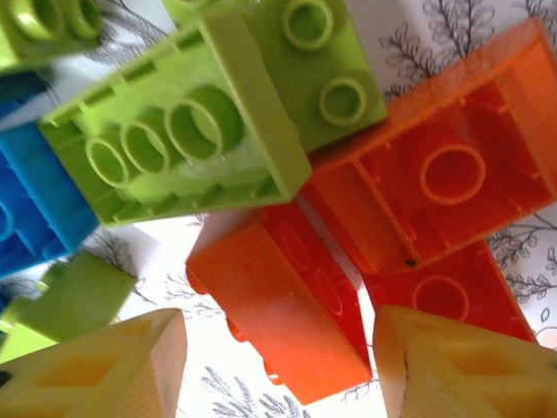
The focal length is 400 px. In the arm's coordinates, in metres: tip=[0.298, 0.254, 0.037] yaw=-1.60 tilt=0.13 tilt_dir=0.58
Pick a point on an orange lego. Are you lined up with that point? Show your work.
Orange lego: at (487, 143)
Where the gripper would land: (279, 325)
Offset right in the picture ≈ 0.045 m
Offset up in the picture ≈ 0.041 m
Picture right, in the arm's axes = (cos(yaw), sin(yaw)) = (cos(-1.60), sin(-1.60)) = (-0.029, -1.000)
Picture up, in the arm's axes = (-sin(yaw), cos(yaw)) = (1.000, -0.029)
Move = offset right × picture right + offset up × picture up = 0.045 × (-0.029, -1.000) + 0.041 × (1.000, -0.029) = (0.040, -0.046) m
Target = tip + move = (0.298, 0.254) + (0.040, -0.046) = (0.338, 0.208) m
Distance to move = √(0.040² + (-0.046)²) = 0.061 m
Lined up (within 0.02 m)? 0.061 ≥ 0.02, so no
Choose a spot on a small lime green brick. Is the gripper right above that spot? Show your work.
Small lime green brick: at (185, 133)
Where the gripper would land: (279, 325)
Offset right in the picture ≈ -0.017 m
Offset up in the picture ≈ 0.048 m
Picture right, in the arm's axes = (cos(yaw), sin(yaw)) = (cos(-1.60), sin(-1.60)) = (-0.029, -1.000)
Picture up, in the arm's axes = (-sin(yaw), cos(yaw)) = (1.000, -0.029)
Move = offset right × picture right + offset up × picture up = -0.017 × (-0.029, -1.000) + 0.048 × (1.000, -0.029) = (0.048, 0.016) m
Target = tip + move = (0.298, 0.254) + (0.048, 0.016) = (0.346, 0.270) m
Distance to move = √(0.048² + 0.016²) = 0.051 m
Lined up (within 0.02 m)? 0.051 ≥ 0.02, so no
